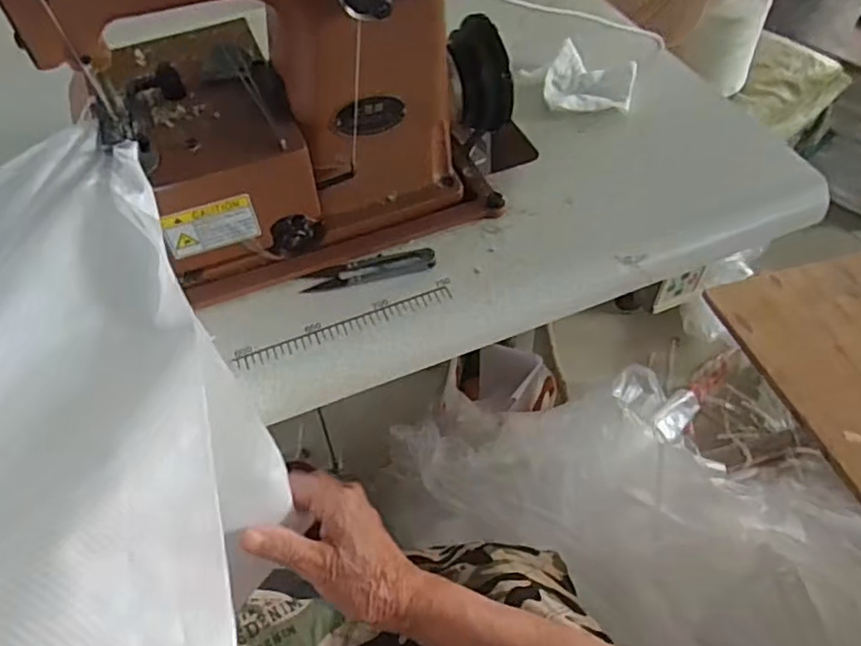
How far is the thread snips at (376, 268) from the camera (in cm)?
47.8
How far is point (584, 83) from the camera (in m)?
0.589
